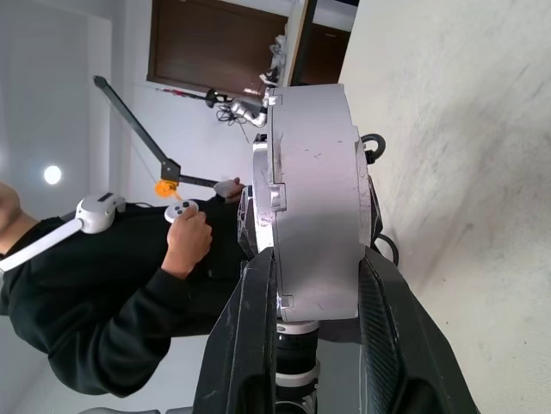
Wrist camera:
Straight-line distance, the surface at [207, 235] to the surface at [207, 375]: 62.9 centimetres.
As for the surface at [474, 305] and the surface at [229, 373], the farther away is the surface at [474, 305].
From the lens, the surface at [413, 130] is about 31.4 centimetres away.
